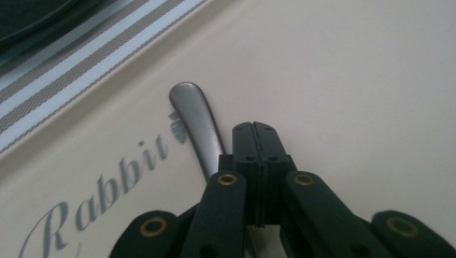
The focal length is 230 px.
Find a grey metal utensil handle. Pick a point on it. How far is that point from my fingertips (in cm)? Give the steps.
Where the fingertips would meet: pixel (248, 144), depth ≈ 11.4 cm
Grey metal utensil handle: pixel (196, 122), depth ≈ 12.1 cm
Forward = object depth − fingertip depth = 12.1 − 11.4 = 0.7 cm
Right of the fingertips ≈ -2.6 cm
Down from the fingertips ≈ -1.1 cm
Total distance = √(forward² + right² + down²) = √(0.7² + (-2.6)² + (-1.1)²) = 2.9 cm
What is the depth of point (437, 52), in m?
0.126
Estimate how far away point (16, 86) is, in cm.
15.4
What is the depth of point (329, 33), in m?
0.140
